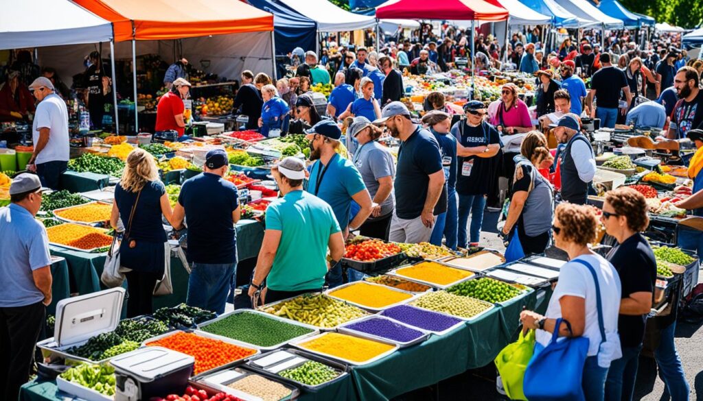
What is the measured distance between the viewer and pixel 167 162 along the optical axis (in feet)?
31.8

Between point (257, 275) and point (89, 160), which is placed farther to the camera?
point (89, 160)

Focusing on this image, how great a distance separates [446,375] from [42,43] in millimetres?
7415

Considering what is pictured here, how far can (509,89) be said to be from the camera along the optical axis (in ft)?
34.6

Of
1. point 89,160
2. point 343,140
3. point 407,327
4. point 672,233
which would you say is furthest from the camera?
point 343,140

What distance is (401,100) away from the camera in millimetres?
15133

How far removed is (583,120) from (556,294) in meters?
8.95

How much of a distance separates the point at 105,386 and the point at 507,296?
9.44 feet

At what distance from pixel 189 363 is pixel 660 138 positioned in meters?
9.07

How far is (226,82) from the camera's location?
16.8 metres

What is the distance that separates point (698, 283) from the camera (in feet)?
26.3

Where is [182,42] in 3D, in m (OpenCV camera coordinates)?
(-3.83, -3.59, 17.81)

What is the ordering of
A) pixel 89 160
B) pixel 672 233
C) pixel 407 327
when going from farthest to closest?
pixel 89 160 > pixel 672 233 > pixel 407 327

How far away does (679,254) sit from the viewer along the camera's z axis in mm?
6719

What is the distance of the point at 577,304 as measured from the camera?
12.8ft

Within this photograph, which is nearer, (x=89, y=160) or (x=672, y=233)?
(x=672, y=233)

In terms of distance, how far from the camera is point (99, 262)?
635 cm

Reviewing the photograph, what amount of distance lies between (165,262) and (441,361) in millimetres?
2334

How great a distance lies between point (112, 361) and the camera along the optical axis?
3.84 metres

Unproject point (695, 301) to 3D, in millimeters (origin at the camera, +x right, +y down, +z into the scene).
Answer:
(3208, 940, 7301)

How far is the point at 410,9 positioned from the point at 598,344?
13.6 m

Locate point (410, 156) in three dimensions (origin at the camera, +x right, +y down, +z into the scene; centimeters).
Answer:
(51, -38, 684)
